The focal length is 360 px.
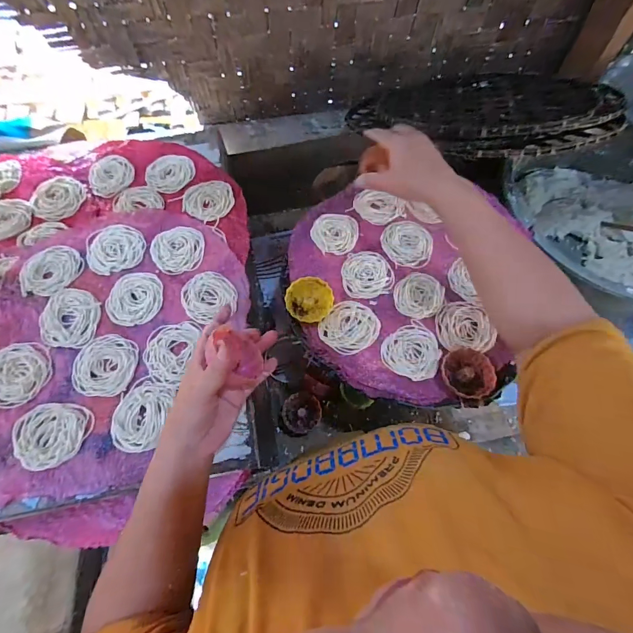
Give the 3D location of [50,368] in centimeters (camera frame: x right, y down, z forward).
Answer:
(-31.8, 6.2, 42.8)

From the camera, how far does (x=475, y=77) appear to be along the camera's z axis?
76.3 cm

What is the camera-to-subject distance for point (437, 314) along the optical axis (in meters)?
0.482

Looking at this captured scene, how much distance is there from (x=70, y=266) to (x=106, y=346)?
0.421ft

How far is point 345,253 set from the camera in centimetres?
52.2

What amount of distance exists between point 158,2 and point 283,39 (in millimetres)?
212

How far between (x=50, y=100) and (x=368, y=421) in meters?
1.009

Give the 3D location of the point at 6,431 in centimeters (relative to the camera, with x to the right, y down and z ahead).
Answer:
(-34.5, 12.8, 40.1)

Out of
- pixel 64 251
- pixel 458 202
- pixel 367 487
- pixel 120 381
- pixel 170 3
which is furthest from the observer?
pixel 170 3

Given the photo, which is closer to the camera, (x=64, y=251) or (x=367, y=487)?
(x=367, y=487)

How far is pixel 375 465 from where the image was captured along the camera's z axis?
0.330 meters

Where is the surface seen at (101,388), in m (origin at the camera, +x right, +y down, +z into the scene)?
(-0.251, 0.084, 0.421)

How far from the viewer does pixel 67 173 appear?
0.541 metres

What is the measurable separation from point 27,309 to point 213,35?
55.7 cm

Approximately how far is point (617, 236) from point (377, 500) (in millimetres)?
789

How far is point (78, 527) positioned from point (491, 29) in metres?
1.151

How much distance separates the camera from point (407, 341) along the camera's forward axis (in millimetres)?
468

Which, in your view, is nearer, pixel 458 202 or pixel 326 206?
pixel 458 202

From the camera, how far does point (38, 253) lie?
18.83 inches

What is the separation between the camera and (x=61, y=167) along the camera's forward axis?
547 mm

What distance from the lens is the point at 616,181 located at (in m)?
0.791

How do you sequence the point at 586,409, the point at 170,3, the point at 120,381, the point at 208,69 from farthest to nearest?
1. the point at 208,69
2. the point at 170,3
3. the point at 120,381
4. the point at 586,409

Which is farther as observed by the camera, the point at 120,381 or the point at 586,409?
the point at 120,381
